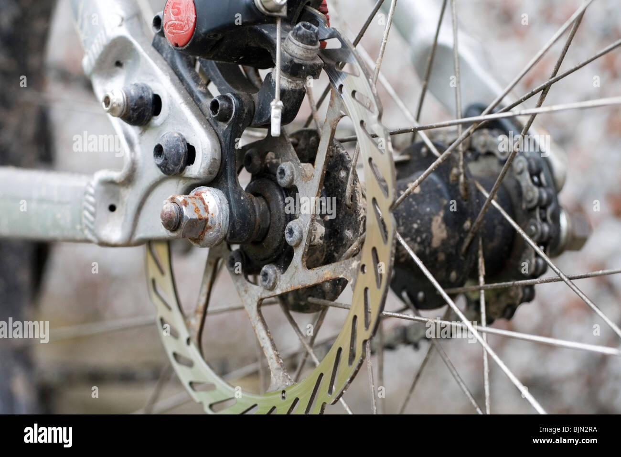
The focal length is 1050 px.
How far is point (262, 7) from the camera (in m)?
0.41
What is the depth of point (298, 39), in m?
0.40
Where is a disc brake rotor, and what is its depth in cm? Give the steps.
Pixel: (295, 274)
Edge pixels: (230, 411), (376, 94)
Size in pixels = sqrt((376 - 230)^2 + (411 - 94)^2) = 349 px
Real size: about 13.6 cm
Depth = focal length * real size / size in pixels = 1050 * 13.6 / 349 = 40.9 cm
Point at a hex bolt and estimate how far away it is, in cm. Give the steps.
Pixel: (198, 216)
Edge pixels: (161, 212), (229, 219)
Size in pixels = sqrt((229 - 161)^2 + (219 - 212)^2) = 68 px
Real size: about 2.8 cm
Depth = focal length * real size / size in pixels = 1050 * 2.8 / 68 = 43.2 cm
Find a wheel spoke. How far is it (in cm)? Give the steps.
Pixel: (520, 138)
Edge pixels: (463, 252), (582, 13)
Size in pixels = sqrt((582 - 463)^2 + (252 - 13)^2) = 267 px
Real size: about 11.9 cm
Depth = focal length * real size / size in pixels = 1050 * 11.9 / 267 = 46.8 cm
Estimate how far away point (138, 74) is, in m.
0.48
